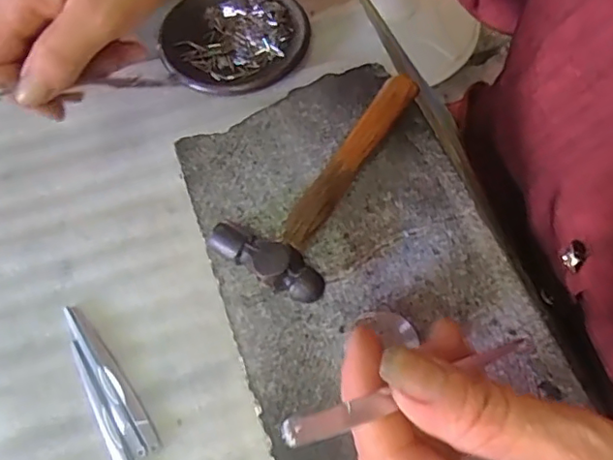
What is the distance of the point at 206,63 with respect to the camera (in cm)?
43.3

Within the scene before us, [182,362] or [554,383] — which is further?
[182,362]

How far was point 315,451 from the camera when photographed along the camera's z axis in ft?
0.88

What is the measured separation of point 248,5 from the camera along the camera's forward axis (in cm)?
45.3

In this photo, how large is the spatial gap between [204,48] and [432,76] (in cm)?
72.9

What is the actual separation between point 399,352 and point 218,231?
155mm

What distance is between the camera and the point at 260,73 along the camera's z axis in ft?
1.38

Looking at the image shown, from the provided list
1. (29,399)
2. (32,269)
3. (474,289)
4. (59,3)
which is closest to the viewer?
(59,3)

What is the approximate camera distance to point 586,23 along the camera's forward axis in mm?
240

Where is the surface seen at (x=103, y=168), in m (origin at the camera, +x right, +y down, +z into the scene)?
(-0.144, -0.044, 0.404)

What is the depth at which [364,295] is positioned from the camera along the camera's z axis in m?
0.30

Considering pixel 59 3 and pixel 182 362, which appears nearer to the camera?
pixel 59 3

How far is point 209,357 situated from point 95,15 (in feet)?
0.65

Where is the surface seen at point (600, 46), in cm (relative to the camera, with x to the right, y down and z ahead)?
(12.4, -7.8, 23.4)

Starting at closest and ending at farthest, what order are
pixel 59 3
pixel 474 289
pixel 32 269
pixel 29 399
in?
pixel 59 3, pixel 474 289, pixel 29 399, pixel 32 269

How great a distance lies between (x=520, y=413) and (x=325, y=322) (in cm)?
14.3

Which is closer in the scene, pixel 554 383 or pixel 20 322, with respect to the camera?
pixel 554 383

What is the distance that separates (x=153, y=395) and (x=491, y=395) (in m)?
0.23

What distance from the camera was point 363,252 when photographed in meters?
0.31

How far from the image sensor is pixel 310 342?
0.951ft

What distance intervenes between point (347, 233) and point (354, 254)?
13 millimetres

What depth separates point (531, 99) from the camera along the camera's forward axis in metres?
0.27

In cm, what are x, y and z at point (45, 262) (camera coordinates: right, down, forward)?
(-16.9, 2.1, 37.3)
